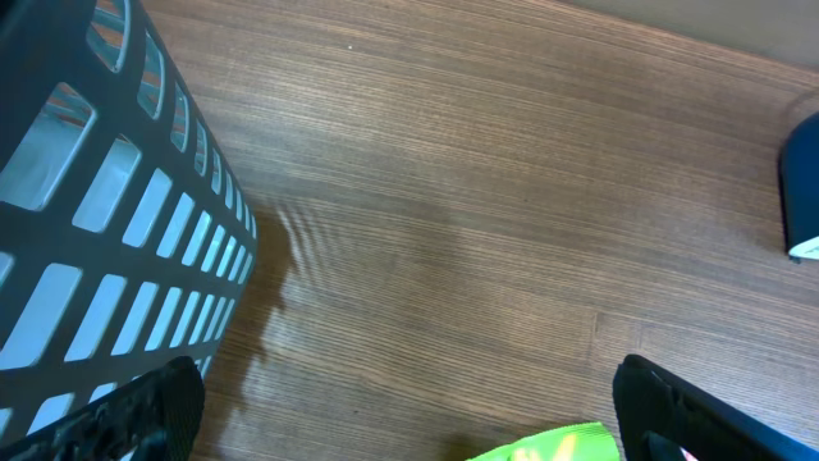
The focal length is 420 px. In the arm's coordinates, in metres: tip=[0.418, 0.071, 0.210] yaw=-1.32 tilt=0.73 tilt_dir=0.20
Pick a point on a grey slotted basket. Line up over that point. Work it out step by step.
Grey slotted basket: at (104, 117)
Spot straight below the gripper: (393, 356)
Offset right in the picture ≈ -0.079 m
Offset up in the picture ≈ 0.064 m
Picture right, in the arm's axes = (cos(yaw), sin(yaw)) = (cos(-1.32), sin(-1.32)) = (0.248, -0.969)
Picture up, in the arm's axes = (-sin(yaw), cos(yaw)) = (0.969, 0.248)
Move = offset right * picture right + offset up * picture up = -0.079 * (0.248, -0.969) + 0.064 * (0.969, 0.248) = (0.042, 0.092) m
New position = tip + move = (0.418, 0.071) + (0.042, 0.092) = (0.460, 0.163) m
Distance to move = sqrt(0.042^2 + 0.092^2) = 0.101 m
Lined up already (within 0.02 m)? 0.101 >= 0.02, so no
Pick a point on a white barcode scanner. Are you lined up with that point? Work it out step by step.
White barcode scanner: at (800, 153)
Spot straight below the gripper: (393, 356)
Offset right in the picture ≈ 0.333 m
Offset up in the picture ≈ 0.163 m
Picture right, in the arm's axes = (cos(yaw), sin(yaw)) = (cos(-1.32), sin(-1.32)) = (0.248, -0.969)
Picture up, in the arm's axes = (-sin(yaw), cos(yaw)) = (0.969, 0.248)
Move = offset right * picture right + offset up * picture up = 0.333 * (0.248, -0.969) + 0.163 * (0.969, 0.248) = (0.241, -0.282) m
New position = tip + move = (0.418, 0.071) + (0.241, -0.282) = (0.659, -0.211) m
Distance to move = sqrt(0.241^2 + (-0.282)^2) = 0.371 m
Lined up (within 0.02 m)? 0.371 >= 0.02, so no
